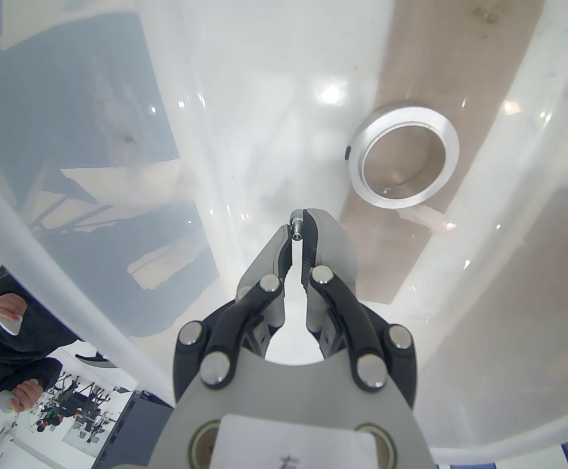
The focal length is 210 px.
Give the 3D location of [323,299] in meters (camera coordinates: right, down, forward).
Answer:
(0.013, 0.030, 0.083)

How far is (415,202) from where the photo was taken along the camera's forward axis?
115mm

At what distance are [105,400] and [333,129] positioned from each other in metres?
6.500

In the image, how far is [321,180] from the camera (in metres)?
0.126

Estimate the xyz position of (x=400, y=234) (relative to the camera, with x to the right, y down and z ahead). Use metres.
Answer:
(0.073, 0.007, 0.142)

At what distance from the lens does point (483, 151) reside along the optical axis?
10.6 centimetres

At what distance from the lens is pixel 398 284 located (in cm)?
17.2

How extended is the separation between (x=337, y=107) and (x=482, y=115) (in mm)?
68

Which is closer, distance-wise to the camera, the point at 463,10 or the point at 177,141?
the point at 463,10

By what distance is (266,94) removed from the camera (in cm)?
10.2

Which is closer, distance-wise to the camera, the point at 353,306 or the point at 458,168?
the point at 353,306

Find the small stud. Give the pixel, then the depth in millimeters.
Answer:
(297, 221), 130 millimeters

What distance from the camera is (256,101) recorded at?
10.4 centimetres

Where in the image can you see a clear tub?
[489,310]

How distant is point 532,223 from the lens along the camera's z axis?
4.95 inches

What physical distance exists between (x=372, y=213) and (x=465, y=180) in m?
0.051

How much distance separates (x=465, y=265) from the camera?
153mm

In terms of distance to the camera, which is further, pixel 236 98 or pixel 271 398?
pixel 236 98

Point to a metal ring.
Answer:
[402, 113]

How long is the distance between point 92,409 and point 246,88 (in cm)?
666.9
